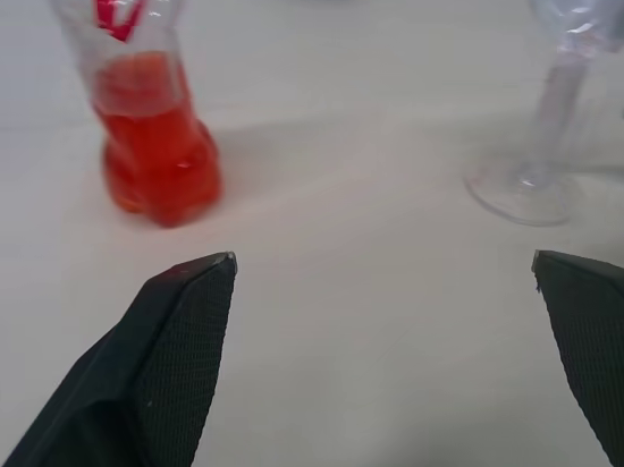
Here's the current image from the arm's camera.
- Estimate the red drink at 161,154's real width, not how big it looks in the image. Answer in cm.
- about 5.0cm
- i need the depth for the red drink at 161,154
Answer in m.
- about 0.213m
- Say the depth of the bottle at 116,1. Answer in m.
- about 0.169m
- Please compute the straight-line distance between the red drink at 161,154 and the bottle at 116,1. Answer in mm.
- about 68mm
